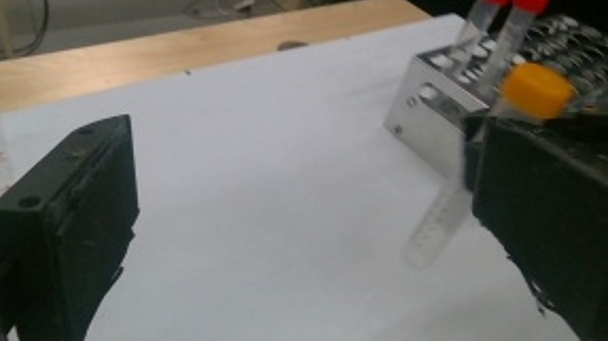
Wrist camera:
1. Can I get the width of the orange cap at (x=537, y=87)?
0.8 inches
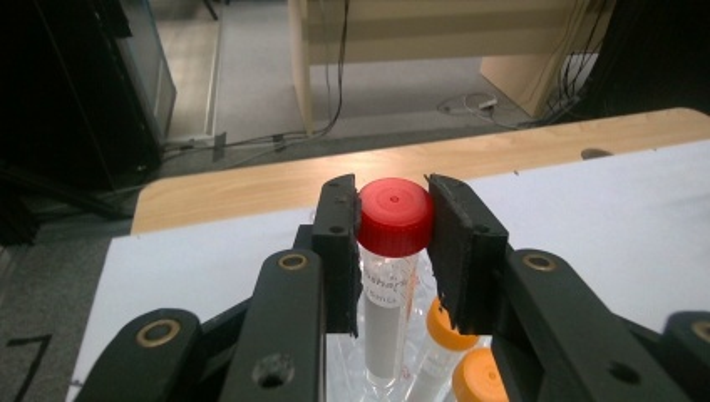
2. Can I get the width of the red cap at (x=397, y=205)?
0.8 inches
